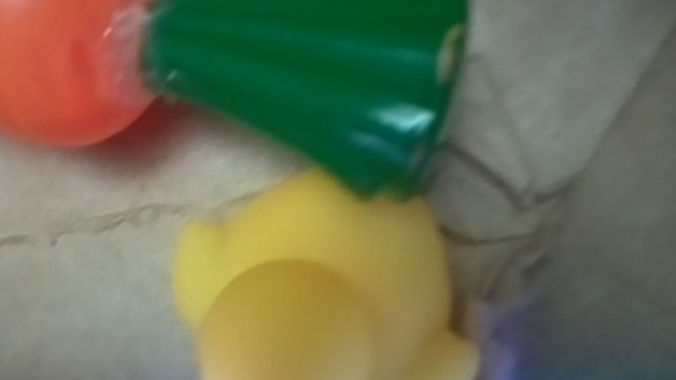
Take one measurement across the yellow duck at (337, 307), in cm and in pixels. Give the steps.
Physical size ≈ 2.9 cm
Opposite edges: (199, 364), (446, 263)
Apparent size = √((446 - 199)² + (364 - 263)²) = 267 px
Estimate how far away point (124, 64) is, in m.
0.061
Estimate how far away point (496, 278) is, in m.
0.073
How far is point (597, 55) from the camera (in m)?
0.070
